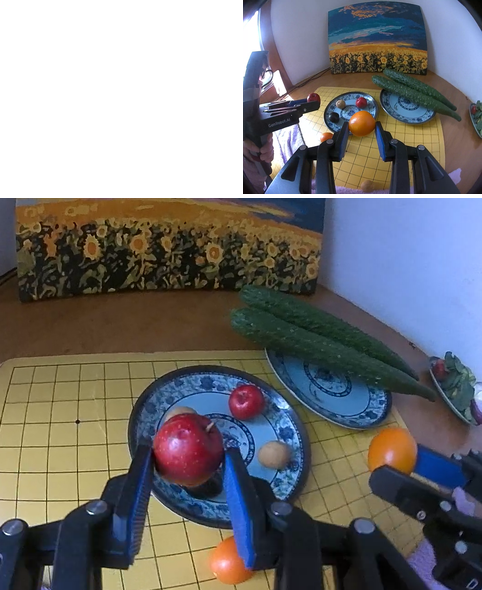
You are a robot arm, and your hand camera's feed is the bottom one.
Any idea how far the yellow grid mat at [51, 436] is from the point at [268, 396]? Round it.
19 centimeters

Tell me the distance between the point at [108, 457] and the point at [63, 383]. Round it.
9 centimeters

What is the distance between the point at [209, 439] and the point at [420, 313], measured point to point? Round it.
57 centimeters

